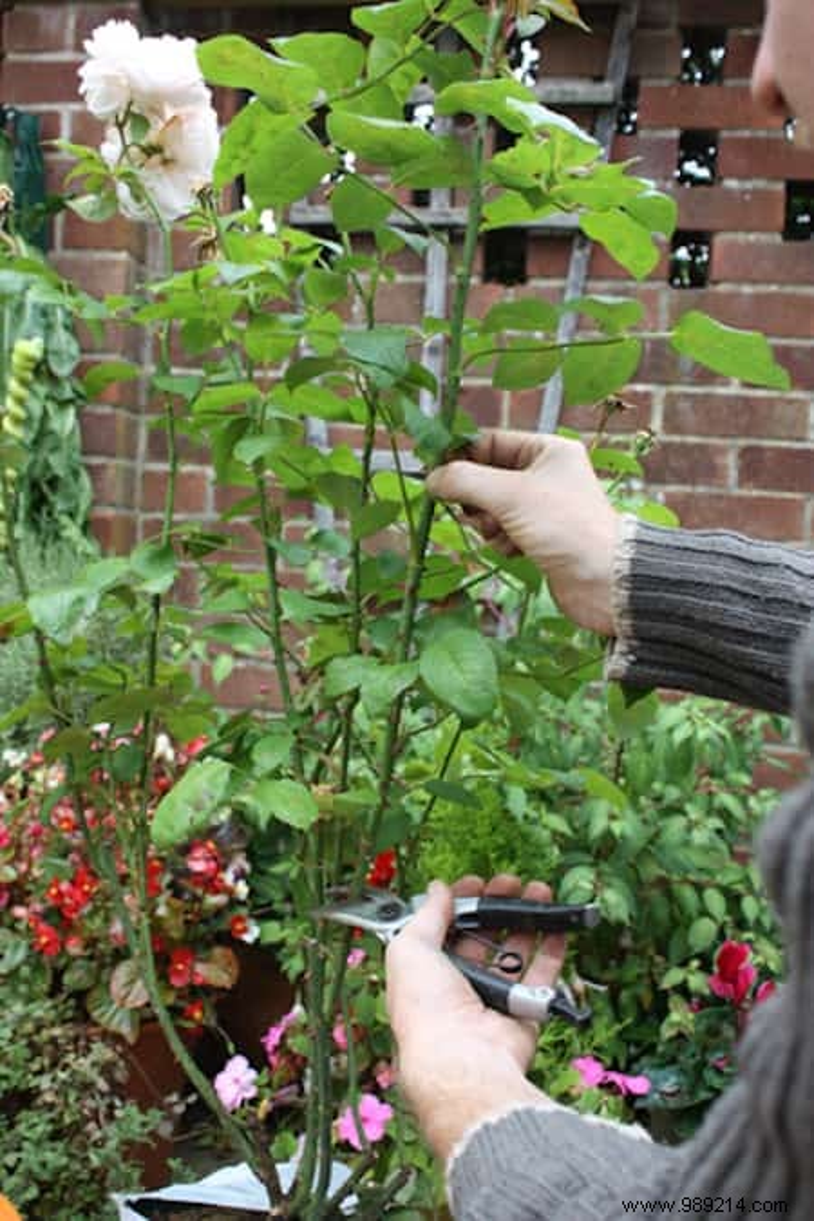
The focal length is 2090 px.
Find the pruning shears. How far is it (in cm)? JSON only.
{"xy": [471, 923], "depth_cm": 149.8}
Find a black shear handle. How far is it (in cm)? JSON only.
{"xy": [529, 916], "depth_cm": 148.8}
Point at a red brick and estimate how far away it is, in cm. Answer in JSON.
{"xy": [742, 514], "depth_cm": 302.8}
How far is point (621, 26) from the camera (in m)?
3.03
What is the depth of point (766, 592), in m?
1.66
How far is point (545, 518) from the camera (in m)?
1.60
